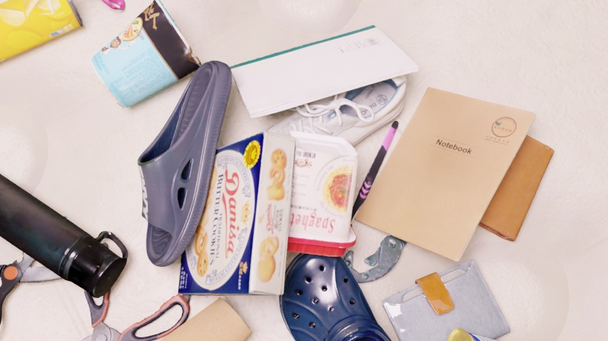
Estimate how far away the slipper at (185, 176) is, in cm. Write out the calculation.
Edge pixels: (203, 63), (156, 266)
Real size across the view ≈ 25.9 cm
Size in the image = √((203 - 156)² + (266 - 63)²) = 208 px
Focal length ≈ 650 px
Distance from the camera = focal length × real size / size in the image = 650 × 25.9 / 208 = 80.9 cm
